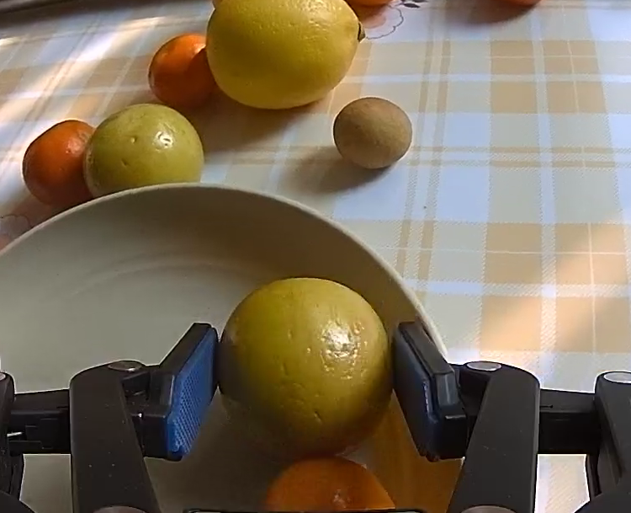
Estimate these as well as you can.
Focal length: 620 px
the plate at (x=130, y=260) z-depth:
9 inches
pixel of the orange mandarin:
(x=331, y=481)
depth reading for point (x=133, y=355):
8 inches
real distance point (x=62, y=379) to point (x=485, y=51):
9 inches
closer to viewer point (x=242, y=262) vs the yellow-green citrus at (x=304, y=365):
the yellow-green citrus at (x=304, y=365)
